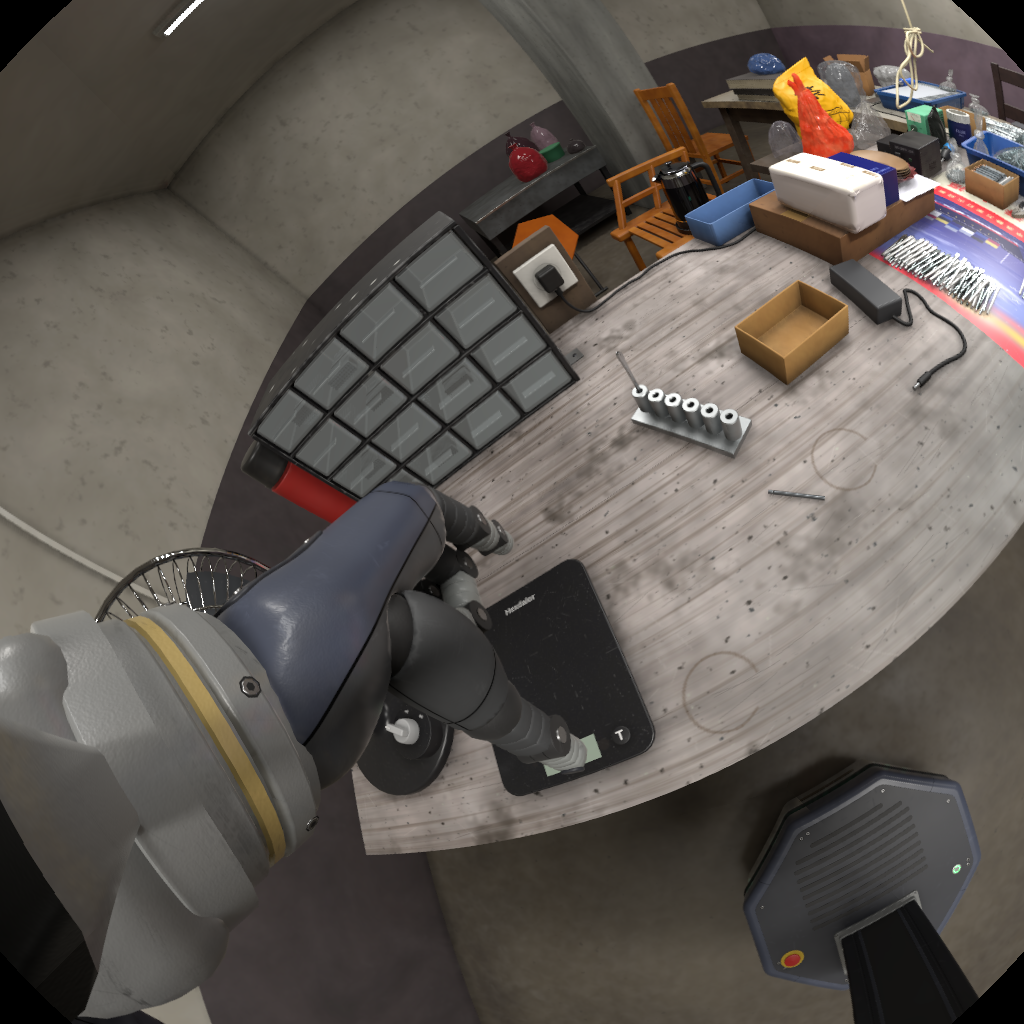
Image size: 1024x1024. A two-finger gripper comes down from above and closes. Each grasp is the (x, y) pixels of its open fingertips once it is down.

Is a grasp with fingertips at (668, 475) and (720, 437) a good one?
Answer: No

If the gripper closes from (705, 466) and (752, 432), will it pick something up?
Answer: No

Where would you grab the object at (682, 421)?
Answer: [[685, 447], [731, 407]]

